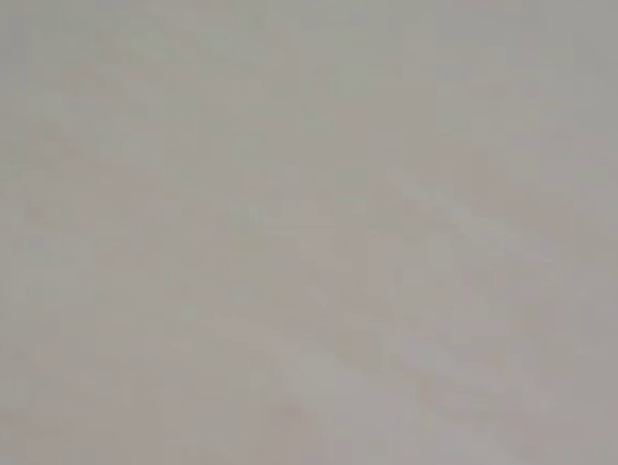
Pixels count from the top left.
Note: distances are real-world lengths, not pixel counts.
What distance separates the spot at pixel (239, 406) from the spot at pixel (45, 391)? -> roughly 5.1 cm
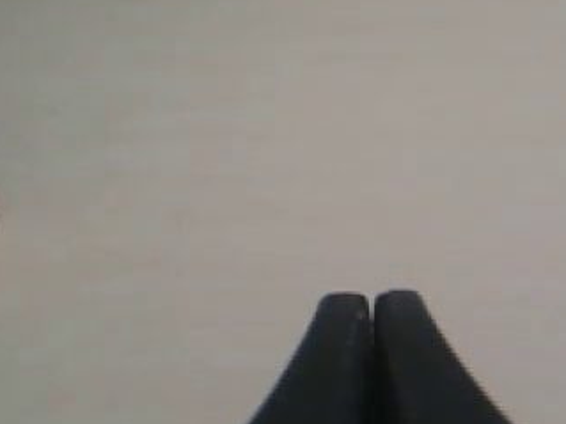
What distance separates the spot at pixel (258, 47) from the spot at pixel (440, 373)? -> roughly 51.2 cm
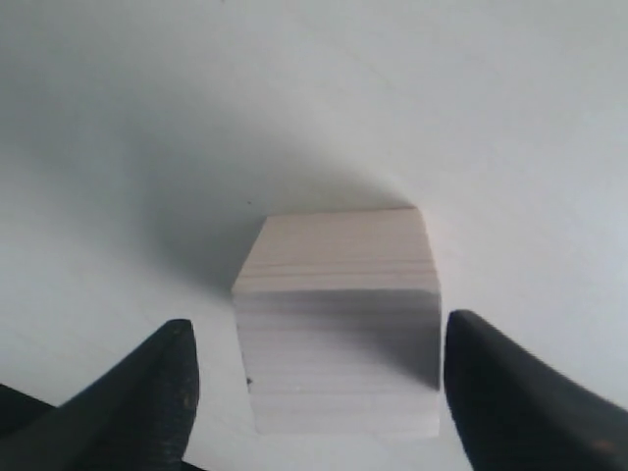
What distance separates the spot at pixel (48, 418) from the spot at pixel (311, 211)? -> roughly 9.5 cm
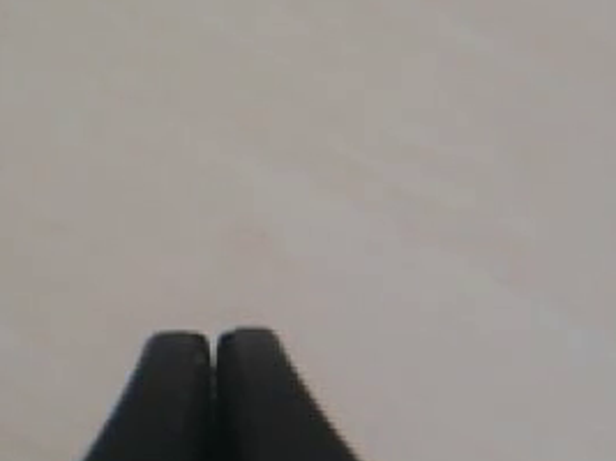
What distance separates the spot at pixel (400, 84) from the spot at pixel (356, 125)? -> roughly 2.4 cm
